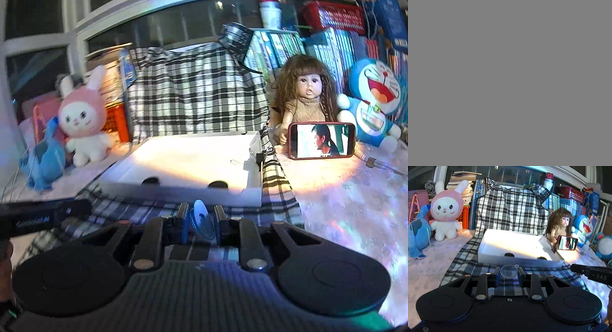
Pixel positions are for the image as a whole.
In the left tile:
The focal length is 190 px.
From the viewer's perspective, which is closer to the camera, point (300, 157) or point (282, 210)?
point (282, 210)

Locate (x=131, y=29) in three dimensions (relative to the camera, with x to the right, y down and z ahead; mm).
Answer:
(-343, -648, 708)

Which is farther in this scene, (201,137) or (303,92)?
(201,137)

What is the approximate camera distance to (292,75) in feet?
1.205

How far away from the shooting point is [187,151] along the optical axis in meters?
0.474

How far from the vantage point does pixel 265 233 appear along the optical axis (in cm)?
8.3

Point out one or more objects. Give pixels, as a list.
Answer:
- clear disc [201,217]

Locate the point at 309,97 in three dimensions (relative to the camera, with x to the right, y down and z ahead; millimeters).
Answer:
(242, -154, 378)

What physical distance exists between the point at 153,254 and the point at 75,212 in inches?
5.88

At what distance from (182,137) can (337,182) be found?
0.371 metres

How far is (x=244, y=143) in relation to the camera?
45.4 centimetres

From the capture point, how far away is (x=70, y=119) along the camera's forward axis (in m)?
0.449

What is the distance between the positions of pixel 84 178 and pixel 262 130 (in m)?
0.465

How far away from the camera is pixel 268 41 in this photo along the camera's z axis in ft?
1.536

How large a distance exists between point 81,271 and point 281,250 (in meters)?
0.073

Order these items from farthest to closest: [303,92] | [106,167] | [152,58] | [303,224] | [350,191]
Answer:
[152,58] → [106,167] → [303,92] → [350,191] → [303,224]

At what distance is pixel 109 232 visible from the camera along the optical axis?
0.250 feet

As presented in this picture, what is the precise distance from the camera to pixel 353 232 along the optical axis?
0.188 meters
